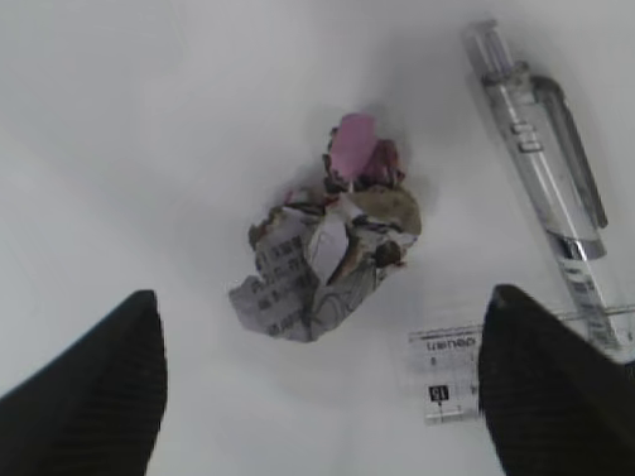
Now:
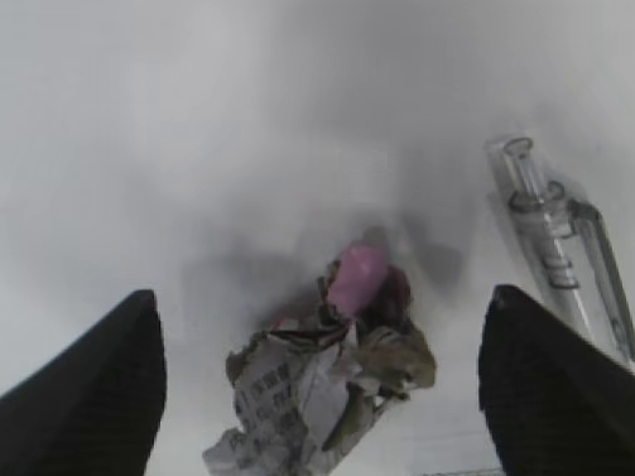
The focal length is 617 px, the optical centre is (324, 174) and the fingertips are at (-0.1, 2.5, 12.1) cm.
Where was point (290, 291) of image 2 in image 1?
[300, 173]
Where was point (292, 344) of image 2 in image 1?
[302, 212]
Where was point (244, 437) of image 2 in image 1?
[263, 286]
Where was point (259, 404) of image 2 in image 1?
[276, 264]
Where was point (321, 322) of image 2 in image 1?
[326, 191]
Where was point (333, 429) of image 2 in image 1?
[336, 268]
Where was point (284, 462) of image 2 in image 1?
[298, 312]
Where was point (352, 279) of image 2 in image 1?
[348, 143]
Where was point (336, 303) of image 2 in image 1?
[337, 168]
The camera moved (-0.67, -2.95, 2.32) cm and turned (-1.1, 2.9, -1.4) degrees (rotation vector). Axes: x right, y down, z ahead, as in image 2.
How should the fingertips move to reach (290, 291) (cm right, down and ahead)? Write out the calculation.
In image 1: (300, 173)
Lens distortion: small
Corrected for the turn = (300, 173) rotated by (1.1, -2.9, 1.4) degrees = (269, 160)
Parallax in y = 160 − 291 = -131 px
Pixels from centre = 160 − 174 = -14 px
Depth = (focal length × move down − pixels from centre × move ahead) ÷ parallax = (617 × (-2.95) − (-14) × 2.32) ÷ (-131) = (-1820.15 − (-32.48)) ÷ (-131) = -1787.67 ÷ (-131) = 13.6 cm
Right of the camera = (x − centre x) × depth ÷ focal length = (290 − 324) × 13.6 ÷ 617 = -0.7 cm
Down from the camera = (y − centre y) × depth ÷ focal length = (291 − 174) × 13.6 ÷ 617 = 2.6 cm
Offset = (right, down, depth) − fingertips = (-0.7, 2.6, 13.6) − (-0.1, 2.5, 12.1) = (-0.6, 0.1, 1.5) cm
Is that point where the fingertips would close? maybe
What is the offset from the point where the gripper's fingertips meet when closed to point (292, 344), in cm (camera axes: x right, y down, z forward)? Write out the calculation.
In image 1: (302, 212)
Lens distortion: small
Corrected for the turn = (302, 212) rotated by (1.1, -2.9, 1.4) degrees = (270, 199)
Parallax in y = 199 − 344 = -145 px
Pixels from centre = 199 − 174 = 25 px
Depth = (focal length × move down − pixels from centre × move ahead) ÷ parallax = (617 × (-2.95) − 25 × 2.32) ÷ (-145) = (-1820.15 − 58) ÷ (-145) = -1878.15 ÷ (-145) = 13.0 cm
Right of the camera = (x − centre x) × depth ÷ focal length = (292 − 324) × 13.0 ÷ 617 = -0.7 cm
Down from the camera = (y − centre y) × depth ÷ focal length = (344 − 174) × 13.0 ÷ 617 = 3.6 cm
Offset = (right, down, depth) − fingertips = (-0.7, 3.6, 13.0) − (-0.1, 2.5, 12.1) = (-0.6, 1.1, 0.9) cm
Is that point where the fingertips would close? maybe
